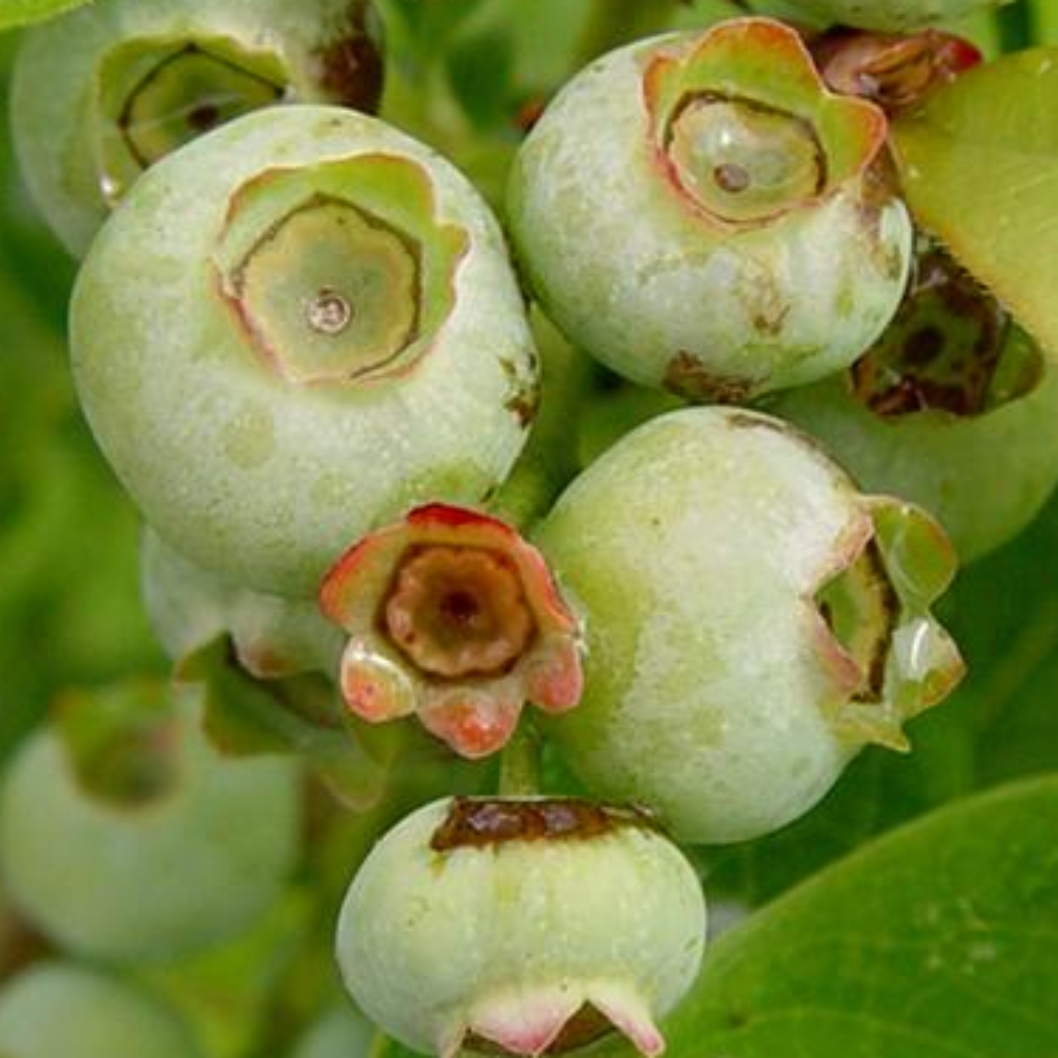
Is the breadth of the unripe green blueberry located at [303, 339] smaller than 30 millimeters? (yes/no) Yes
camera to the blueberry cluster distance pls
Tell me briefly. 106 millimeters or so.
